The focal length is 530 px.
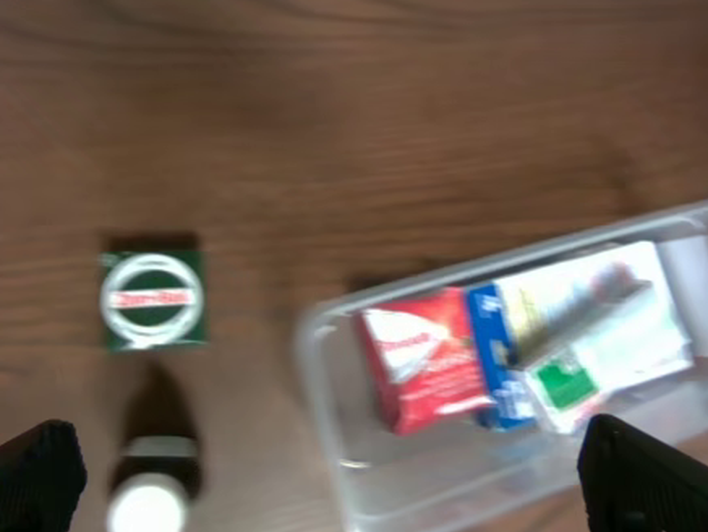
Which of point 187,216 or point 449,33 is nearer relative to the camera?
point 187,216

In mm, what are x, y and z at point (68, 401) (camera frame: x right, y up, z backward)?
(-182, -86, -323)

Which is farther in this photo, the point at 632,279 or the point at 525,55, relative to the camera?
the point at 525,55

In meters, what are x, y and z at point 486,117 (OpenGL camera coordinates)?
(0.107, 0.121, -0.435)

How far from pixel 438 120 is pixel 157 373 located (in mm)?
283

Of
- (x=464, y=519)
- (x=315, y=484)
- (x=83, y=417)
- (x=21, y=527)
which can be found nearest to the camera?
(x=21, y=527)

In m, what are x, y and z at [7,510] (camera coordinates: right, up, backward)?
(-0.050, -0.035, -0.072)

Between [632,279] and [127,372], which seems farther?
[632,279]

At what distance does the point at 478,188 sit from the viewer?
424mm

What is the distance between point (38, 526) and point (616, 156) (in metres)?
0.492

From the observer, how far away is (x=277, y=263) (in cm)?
37.2

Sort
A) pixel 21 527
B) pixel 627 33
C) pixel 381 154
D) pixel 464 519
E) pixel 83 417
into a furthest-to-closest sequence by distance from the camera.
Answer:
pixel 627 33, pixel 381 154, pixel 83 417, pixel 464 519, pixel 21 527

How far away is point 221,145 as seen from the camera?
0.371 m

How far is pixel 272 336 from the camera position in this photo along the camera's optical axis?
364 mm

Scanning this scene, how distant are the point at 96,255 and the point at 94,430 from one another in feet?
0.371

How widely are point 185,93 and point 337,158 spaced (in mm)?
120

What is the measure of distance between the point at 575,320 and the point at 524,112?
176 millimetres

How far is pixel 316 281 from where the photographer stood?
1.240 feet

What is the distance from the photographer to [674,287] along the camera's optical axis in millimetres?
419

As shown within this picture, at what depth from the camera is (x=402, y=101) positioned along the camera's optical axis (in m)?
0.416

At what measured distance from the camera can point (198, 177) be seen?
0.364 metres

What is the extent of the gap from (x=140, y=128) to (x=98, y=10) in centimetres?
9.2

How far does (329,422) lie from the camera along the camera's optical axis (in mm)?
355
